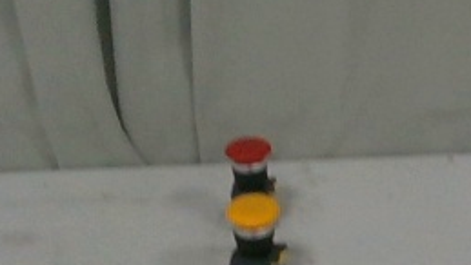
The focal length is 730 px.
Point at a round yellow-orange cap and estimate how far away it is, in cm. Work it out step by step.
Pixel: (253, 213)
Opposite edges: (228, 212), (279, 212)
Span in the image = 279 - 228 = 51 px
Real span ≈ 3.5 cm
Depth = focal length · real span / span in the image = 730 · 3.5 / 51 = 50.1 cm
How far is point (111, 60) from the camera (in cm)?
65.0
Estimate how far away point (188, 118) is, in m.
0.686
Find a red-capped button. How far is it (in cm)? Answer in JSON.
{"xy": [253, 149], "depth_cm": 58.5}
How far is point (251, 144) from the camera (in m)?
0.592
